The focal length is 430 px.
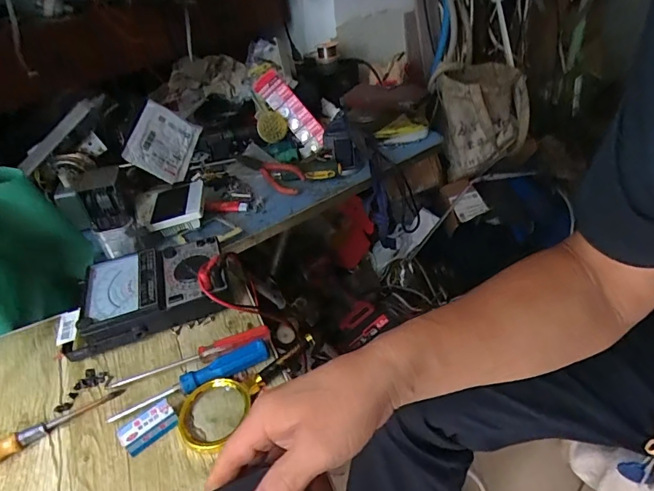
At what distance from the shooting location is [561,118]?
1.656m

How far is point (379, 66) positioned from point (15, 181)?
2.966ft

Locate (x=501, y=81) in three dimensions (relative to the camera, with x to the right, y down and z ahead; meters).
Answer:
(0.438, -0.411, 1.074)

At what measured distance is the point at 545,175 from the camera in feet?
3.942

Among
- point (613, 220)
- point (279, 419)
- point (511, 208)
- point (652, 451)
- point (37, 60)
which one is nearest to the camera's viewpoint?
point (279, 419)

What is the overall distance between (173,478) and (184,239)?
35.9 centimetres

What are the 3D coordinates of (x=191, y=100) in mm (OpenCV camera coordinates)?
(-290, -311, 914)

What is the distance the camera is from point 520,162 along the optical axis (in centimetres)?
117.5

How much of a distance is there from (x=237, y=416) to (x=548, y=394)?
0.285m

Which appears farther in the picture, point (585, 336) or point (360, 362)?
point (585, 336)

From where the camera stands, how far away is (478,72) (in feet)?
3.573

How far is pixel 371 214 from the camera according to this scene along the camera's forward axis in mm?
806

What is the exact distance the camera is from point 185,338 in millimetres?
491

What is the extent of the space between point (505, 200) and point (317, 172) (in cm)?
64.5

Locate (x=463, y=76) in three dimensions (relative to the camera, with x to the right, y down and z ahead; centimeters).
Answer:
(34.3, -42.4, 107.5)

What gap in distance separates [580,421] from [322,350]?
0.544 meters

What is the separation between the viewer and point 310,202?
71.0 centimetres

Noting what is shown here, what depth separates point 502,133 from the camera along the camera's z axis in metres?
1.079

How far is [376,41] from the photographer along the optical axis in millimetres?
1162

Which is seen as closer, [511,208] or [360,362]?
[360,362]

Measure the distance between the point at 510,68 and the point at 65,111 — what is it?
99.5 centimetres

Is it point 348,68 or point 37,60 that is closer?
point 37,60

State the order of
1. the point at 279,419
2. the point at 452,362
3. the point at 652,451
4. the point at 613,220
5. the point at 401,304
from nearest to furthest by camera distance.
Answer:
the point at 279,419
the point at 452,362
the point at 613,220
the point at 652,451
the point at 401,304
